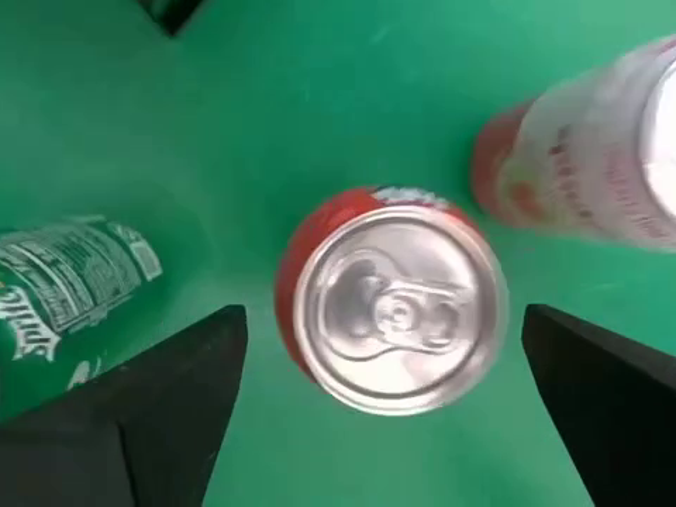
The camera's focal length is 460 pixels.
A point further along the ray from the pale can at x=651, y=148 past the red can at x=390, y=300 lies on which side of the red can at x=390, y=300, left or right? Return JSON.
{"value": "left"}
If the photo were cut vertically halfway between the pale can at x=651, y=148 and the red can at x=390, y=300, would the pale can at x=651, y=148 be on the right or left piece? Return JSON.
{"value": "right"}
